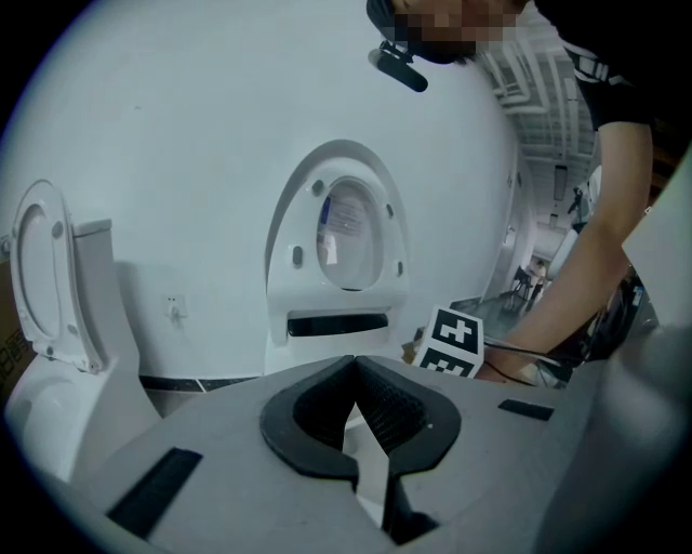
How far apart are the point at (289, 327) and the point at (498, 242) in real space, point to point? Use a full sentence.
The point at (289, 327) and the point at (498, 242) sit about 1950 millimeters from each other.
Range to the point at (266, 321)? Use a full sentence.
The camera sees the point at (266, 321) at a depth of 525 millimeters.
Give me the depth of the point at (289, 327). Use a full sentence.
From the viewpoint of this photo, the point at (289, 327) is 346 millimeters away.
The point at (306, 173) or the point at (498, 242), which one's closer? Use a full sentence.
Of the point at (498, 242) and the point at (306, 173), nearest the camera position is the point at (306, 173).
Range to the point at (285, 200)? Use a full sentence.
In this image, the depth of the point at (285, 200) is roughly 321 millimeters.
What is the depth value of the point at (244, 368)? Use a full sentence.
Measured from the camera, the point at (244, 368) is 535 millimeters away.
